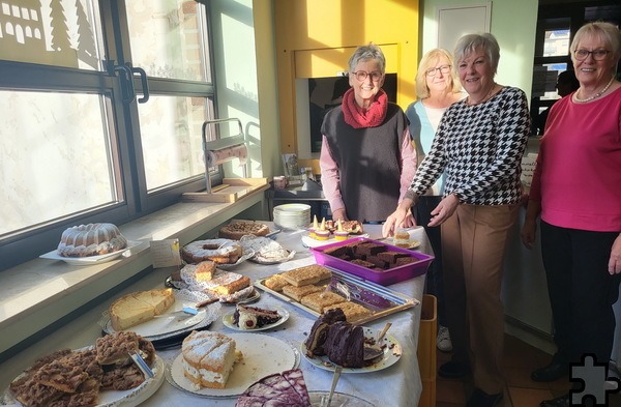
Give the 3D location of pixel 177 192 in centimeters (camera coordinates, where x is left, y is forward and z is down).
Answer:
(68, 229, -6)

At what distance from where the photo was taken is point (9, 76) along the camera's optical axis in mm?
1302

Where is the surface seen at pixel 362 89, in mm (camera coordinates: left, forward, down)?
(-240, 2037, -523)

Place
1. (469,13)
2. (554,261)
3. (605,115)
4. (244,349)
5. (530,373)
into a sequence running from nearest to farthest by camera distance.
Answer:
1. (244,349)
2. (605,115)
3. (554,261)
4. (530,373)
5. (469,13)

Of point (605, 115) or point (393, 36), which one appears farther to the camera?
point (393, 36)

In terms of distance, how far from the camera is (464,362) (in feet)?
7.18

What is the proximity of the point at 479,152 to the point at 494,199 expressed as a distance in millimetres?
186

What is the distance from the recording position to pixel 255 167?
297 centimetres

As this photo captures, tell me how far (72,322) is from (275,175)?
2.10 meters

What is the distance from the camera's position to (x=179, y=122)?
2473 millimetres

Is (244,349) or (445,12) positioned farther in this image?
(445,12)

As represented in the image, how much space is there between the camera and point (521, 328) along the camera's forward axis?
2531mm

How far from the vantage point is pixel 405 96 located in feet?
10.3

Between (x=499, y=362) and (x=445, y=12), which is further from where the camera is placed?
(x=445, y=12)

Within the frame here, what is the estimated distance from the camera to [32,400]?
0.82 m

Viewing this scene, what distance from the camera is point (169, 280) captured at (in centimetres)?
149

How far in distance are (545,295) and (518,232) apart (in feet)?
1.17

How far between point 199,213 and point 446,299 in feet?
3.90

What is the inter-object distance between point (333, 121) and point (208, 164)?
2.12 ft

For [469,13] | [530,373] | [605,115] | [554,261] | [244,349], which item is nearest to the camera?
[244,349]

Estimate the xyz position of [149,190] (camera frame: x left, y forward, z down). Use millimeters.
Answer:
(762, 2102, -64)

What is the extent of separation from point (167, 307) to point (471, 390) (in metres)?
1.54

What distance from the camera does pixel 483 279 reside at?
1.76m
